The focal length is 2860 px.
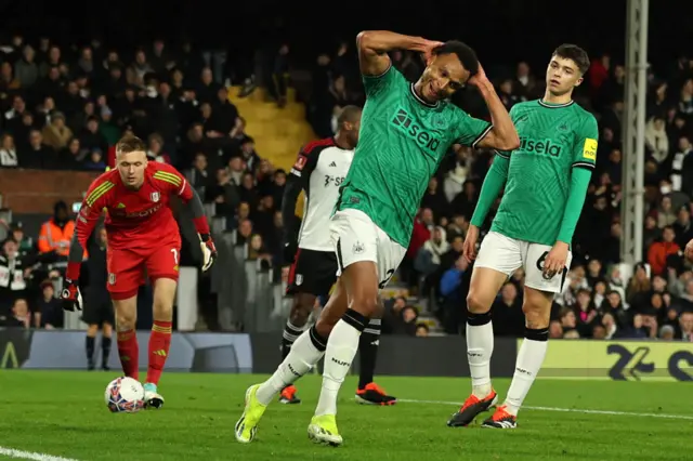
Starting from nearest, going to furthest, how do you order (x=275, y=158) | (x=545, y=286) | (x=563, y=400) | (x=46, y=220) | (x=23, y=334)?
1. (x=545, y=286)
2. (x=563, y=400)
3. (x=23, y=334)
4. (x=46, y=220)
5. (x=275, y=158)

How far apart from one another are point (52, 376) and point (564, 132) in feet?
50.1

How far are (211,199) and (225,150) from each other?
2.85 metres

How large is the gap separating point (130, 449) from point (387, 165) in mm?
2361

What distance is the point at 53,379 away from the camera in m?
31.8

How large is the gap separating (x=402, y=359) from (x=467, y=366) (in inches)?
35.3

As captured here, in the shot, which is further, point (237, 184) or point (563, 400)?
point (237, 184)

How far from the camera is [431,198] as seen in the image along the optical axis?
47.6 meters

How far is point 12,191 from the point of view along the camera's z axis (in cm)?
4500

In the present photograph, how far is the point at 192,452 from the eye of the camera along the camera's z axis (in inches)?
589

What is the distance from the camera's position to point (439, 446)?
52.2 feet

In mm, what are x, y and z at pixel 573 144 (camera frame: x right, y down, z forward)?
(1510, -573, 19031)

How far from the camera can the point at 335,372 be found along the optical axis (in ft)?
51.5

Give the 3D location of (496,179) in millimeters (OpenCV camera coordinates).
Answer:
(1033, -354, 19687)

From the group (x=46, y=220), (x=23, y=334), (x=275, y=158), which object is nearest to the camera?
(x=23, y=334)

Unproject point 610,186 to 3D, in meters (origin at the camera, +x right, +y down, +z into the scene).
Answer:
(4.54, -0.76, 49.22)

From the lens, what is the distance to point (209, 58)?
189ft

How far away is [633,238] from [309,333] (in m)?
29.4

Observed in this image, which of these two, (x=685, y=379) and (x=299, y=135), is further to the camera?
(x=299, y=135)

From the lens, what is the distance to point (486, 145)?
16.8 m

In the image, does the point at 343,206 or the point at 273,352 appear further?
the point at 273,352

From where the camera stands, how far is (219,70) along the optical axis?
5719cm

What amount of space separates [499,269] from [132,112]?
27.6 meters
